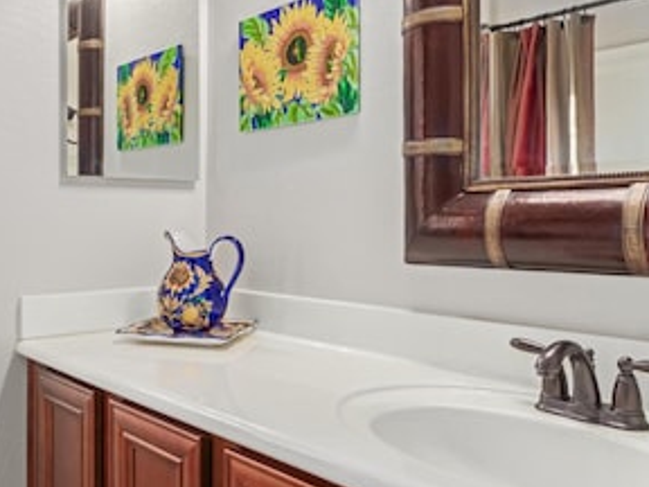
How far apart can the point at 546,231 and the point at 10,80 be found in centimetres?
124

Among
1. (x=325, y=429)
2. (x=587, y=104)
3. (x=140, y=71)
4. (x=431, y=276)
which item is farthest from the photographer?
(x=140, y=71)

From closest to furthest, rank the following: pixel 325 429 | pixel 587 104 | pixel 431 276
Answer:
pixel 325 429
pixel 587 104
pixel 431 276

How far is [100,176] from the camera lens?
1690mm

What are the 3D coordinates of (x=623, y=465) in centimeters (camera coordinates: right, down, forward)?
(41, 31, 104)

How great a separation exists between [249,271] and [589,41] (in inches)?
38.7

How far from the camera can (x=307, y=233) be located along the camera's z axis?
168cm

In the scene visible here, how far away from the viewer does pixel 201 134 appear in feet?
6.24

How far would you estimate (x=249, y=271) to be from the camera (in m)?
1.82

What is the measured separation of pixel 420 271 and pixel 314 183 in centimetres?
36

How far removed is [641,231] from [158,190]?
3.88ft

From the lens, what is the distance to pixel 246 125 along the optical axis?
1.79 m

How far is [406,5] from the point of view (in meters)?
1.42

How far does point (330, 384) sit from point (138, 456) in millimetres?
378

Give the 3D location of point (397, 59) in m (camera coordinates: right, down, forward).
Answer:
(0.15, -0.40, 1.48)

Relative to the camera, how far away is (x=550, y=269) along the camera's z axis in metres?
1.28

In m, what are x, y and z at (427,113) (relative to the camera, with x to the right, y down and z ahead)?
(0.20, -0.26, 1.39)

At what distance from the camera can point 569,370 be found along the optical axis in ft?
4.02

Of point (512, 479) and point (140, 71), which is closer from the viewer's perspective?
point (512, 479)

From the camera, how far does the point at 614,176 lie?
1.20m

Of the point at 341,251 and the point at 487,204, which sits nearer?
the point at 487,204

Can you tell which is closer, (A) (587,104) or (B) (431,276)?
(A) (587,104)

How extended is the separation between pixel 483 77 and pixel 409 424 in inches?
26.5
